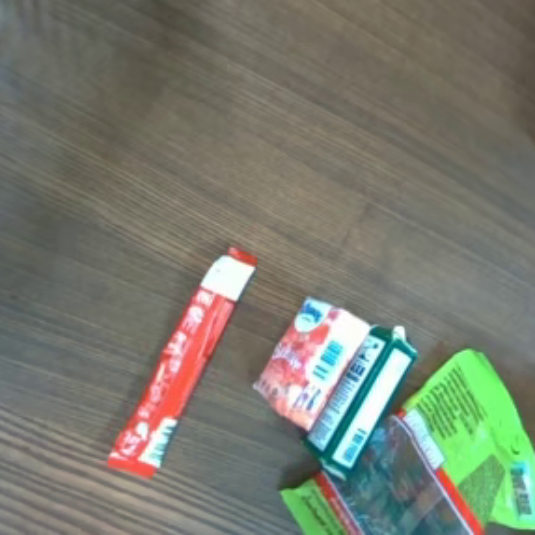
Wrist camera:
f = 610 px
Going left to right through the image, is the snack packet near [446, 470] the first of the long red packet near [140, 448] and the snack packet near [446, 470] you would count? No.
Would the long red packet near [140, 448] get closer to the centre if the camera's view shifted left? Yes.
